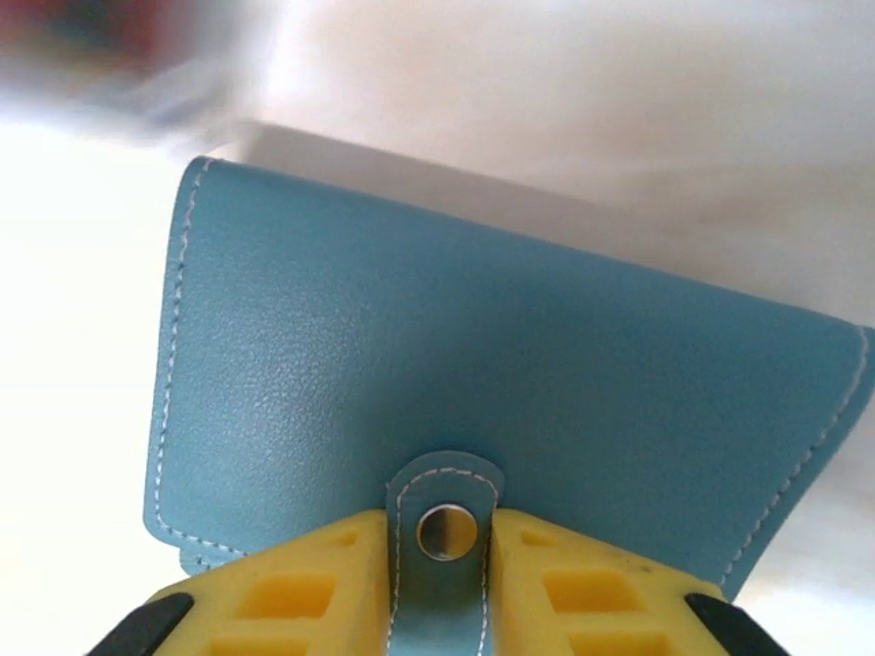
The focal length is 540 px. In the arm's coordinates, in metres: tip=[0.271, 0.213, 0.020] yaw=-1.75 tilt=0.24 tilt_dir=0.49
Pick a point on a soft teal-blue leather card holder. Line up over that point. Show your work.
Soft teal-blue leather card holder: at (350, 334)
Going straight down, the gripper lands at: (441, 537)
Gap right in the image ≈ -0.014 m
Gap up in the image ≈ 0.037 m
Image right, in the arm's axes = (cos(yaw), sin(yaw)) = (cos(-1.75), sin(-1.75)) = (-0.178, -0.984)
Image up, in the arm's axes = (-sin(yaw), cos(yaw)) = (0.984, -0.178)
Move = gap right × image right + gap up × image up = -0.014 × (-0.178, -0.984) + 0.037 × (0.984, -0.178) = (0.039, 0.007) m
New position = tip + move = (0.271, 0.213) + (0.039, 0.007) = (0.310, 0.220) m
Distance to move = √(0.039² + 0.007²) = 0.040 m
Already lined up (within 0.02 m)? 0.040 ≥ 0.02, so no
